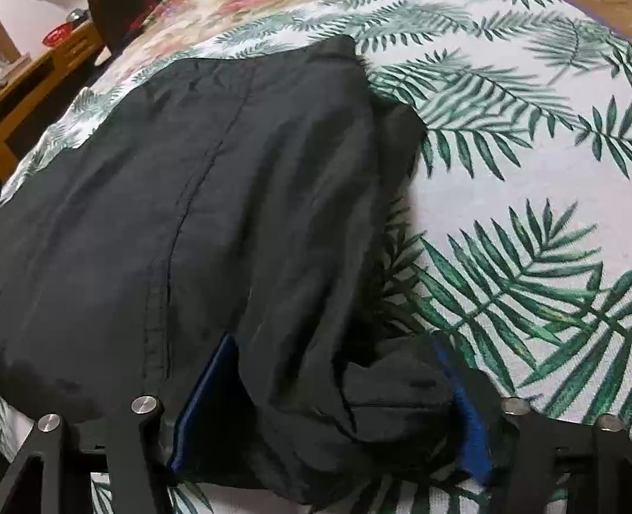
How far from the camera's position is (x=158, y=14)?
47.29 inches

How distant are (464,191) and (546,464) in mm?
134

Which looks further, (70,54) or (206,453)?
(70,54)

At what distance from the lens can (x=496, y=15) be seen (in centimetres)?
26.0

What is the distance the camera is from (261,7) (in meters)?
0.655

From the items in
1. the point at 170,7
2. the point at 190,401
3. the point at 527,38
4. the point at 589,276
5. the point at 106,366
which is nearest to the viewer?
the point at 190,401

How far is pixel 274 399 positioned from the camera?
99 mm

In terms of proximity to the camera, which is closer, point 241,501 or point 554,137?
point 241,501

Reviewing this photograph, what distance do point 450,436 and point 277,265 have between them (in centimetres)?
8.5

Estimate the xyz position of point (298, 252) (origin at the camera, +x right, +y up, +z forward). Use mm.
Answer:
(-6, 2, 127)

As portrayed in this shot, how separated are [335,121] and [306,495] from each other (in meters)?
0.164

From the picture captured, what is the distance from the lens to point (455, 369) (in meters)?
0.090

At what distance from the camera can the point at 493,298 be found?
0.122 metres

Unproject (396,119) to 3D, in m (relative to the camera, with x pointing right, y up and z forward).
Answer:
(0.048, 0.082, 0.194)

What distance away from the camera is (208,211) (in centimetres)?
15.8

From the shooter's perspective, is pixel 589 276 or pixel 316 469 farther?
pixel 589 276

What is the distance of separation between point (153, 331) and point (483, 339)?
5.08 inches

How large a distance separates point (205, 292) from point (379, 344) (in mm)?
71

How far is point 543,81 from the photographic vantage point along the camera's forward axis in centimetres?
18.1

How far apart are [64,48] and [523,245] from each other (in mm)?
2056

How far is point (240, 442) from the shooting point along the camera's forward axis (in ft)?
0.329

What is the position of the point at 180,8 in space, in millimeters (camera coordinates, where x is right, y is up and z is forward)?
(-619, 1100, 1186)

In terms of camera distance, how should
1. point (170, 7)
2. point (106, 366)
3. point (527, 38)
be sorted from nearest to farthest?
point (106, 366) < point (527, 38) < point (170, 7)
